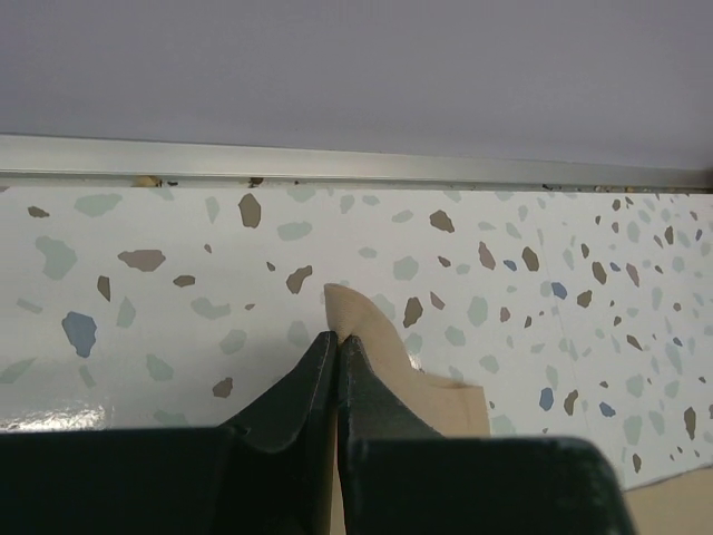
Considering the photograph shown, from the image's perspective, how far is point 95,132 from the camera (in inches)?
8.96

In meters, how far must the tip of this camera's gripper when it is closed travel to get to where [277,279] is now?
0.10

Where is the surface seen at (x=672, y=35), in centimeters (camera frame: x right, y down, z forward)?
(19.0, -14.5, 26.4)

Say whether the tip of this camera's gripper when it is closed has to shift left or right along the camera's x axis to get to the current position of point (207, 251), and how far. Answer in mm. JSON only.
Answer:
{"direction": "left", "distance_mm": 74}

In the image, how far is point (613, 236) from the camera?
0.36m

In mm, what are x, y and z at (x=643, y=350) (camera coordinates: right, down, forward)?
(222, 63, 340)

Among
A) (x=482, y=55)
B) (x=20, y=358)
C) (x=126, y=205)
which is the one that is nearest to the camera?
(x=20, y=358)

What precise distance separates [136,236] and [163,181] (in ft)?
0.14

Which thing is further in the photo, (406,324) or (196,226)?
(406,324)

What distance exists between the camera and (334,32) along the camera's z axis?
21.4cm

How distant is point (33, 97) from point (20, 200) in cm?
4.9

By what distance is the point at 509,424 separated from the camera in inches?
10.80

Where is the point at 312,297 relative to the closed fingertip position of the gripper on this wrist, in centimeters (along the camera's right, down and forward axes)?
(-2.1, -1.0, 9.8)

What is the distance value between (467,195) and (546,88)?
0.282 feet

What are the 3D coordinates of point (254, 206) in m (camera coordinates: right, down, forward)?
(-0.062, -0.036, 0.246)

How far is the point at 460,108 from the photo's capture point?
0.28m

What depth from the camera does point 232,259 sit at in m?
0.23

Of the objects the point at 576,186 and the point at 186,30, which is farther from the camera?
the point at 576,186

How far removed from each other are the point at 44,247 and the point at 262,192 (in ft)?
0.36

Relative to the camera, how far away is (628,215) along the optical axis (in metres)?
0.38

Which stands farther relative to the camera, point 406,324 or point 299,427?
point 406,324

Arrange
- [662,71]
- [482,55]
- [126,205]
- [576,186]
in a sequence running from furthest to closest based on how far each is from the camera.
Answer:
[576,186], [662,71], [482,55], [126,205]

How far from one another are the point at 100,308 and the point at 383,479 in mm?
213

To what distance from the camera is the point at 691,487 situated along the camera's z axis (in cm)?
32.1

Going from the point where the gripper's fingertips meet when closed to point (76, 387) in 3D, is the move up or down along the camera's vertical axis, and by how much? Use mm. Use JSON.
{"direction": "down", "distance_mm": 27}

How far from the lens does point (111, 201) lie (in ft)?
0.71

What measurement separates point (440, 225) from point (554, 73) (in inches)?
4.73
